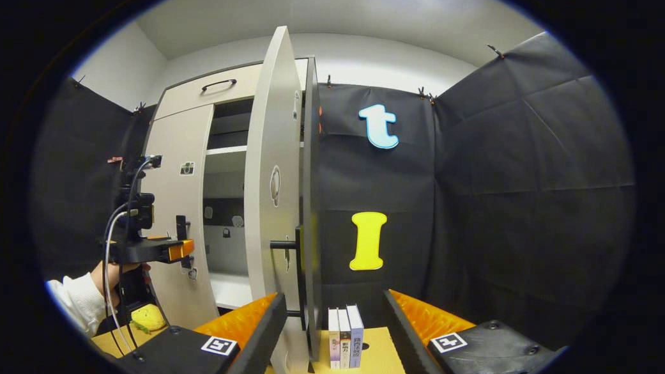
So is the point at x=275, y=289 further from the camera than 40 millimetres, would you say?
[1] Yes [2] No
1
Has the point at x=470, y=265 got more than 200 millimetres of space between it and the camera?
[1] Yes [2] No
1
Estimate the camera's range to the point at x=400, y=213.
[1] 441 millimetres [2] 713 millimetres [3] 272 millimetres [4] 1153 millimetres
1
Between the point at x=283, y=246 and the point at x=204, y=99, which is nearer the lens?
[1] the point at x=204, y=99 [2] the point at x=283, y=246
2
